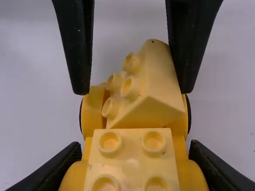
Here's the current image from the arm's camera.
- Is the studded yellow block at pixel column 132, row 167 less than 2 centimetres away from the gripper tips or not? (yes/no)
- No.
